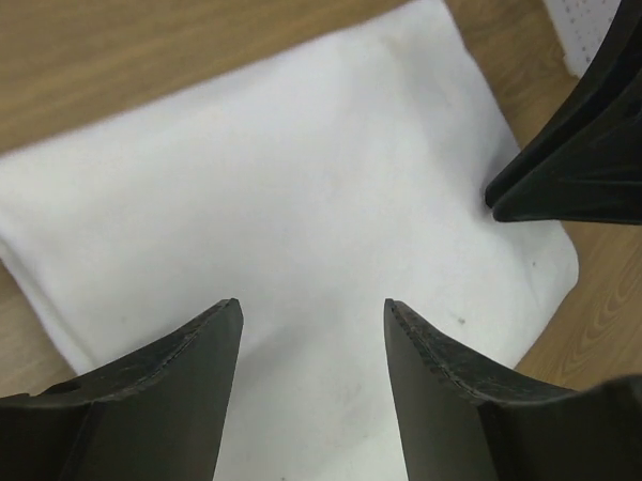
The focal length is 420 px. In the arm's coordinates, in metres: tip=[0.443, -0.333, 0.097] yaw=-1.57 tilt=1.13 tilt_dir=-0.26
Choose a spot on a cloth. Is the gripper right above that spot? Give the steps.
Cloth: at (305, 186)
Spot straight below the gripper: (264, 314)
Gap right in the image ≈ 0.020 m
Gap up in the image ≈ 0.065 m
Image right, in the arm's axes = (cos(yaw), sin(yaw)) = (cos(-1.57), sin(-1.57)) = (0.001, -1.000)
Image up, in the arm's axes = (-sin(yaw), cos(yaw)) = (1.000, 0.001)
Move = gap right × image right + gap up × image up = 0.020 × (0.001, -1.000) + 0.065 × (1.000, 0.001) = (0.065, -0.020) m
Target = tip + move = (0.443, -0.333) + (0.065, -0.020) = (0.508, -0.353) m
Length of the move = √(0.065² + (-0.020)²) = 0.068 m
Lined up (within 0.02 m)? 0.068 ≥ 0.02, so no
